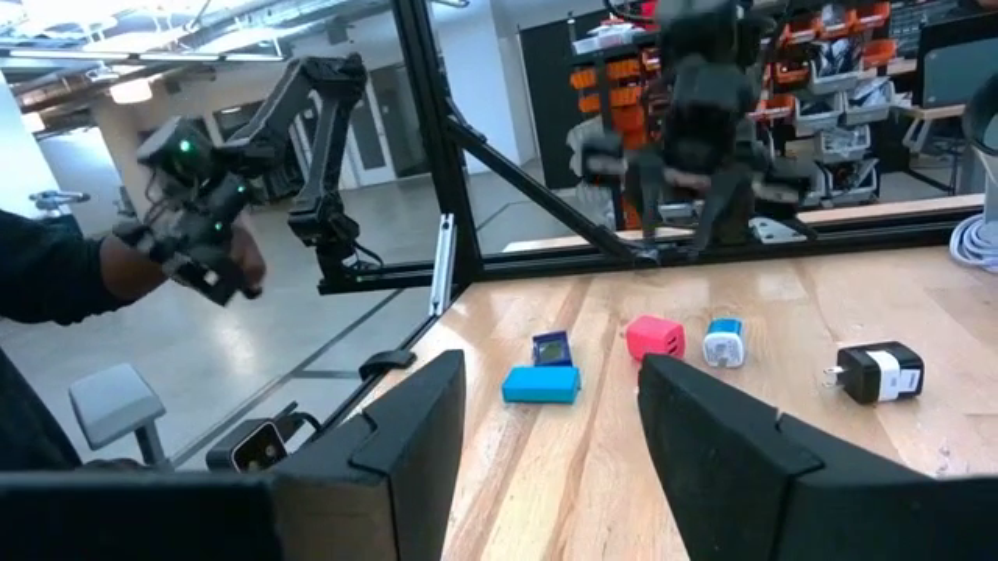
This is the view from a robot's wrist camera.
My fingers vs the blue-and-white plug adapter at (722, 342): how far apart, left to right (inches)? Reply in plain English. Maybe 6.7 inches to the right.
How much do the fingers need to go left or right to get in line with the block at (657, 335) (inches)? Reply in plain English. Close to 4.8 inches to the right.
What is the depth gap between the gripper fingertips and the black charger at (878, 373), along the approach direction only (inches)? Reply in plain English. I'd say 7.6 inches.
How much lateral travel brings the tool tip in line with the black charger at (878, 373) (inches)? Reply in plain English. It's 9.4 inches to the right.
